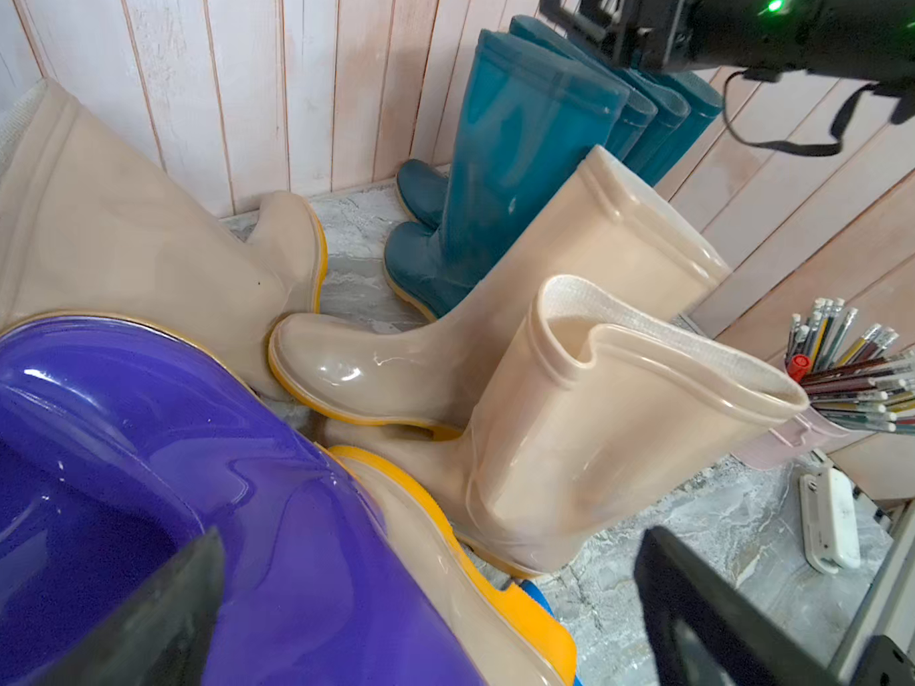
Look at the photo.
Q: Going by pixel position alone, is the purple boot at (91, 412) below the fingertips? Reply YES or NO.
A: NO
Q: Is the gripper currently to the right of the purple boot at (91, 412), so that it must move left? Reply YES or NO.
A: YES
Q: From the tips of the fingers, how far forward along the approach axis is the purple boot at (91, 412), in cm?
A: about 10.3 centimeters
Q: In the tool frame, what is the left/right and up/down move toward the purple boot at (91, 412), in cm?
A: left 16.0 centimeters / down 5.5 centimeters
